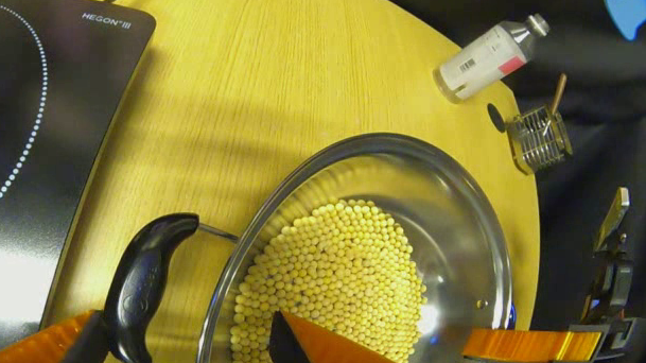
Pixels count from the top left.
Input: Work out how far the steel pot at (447,214) is from the camera's viewpoint. Give it in centimeters.
Output: 27.7 centimetres.
Input: Range to pixel (190,182) in centimeters?
Output: 21.4 centimetres.
Input: Estimate the camera's range to the wooden table at (255,68). Give it in centimeters.
Output: 28.1 centimetres.
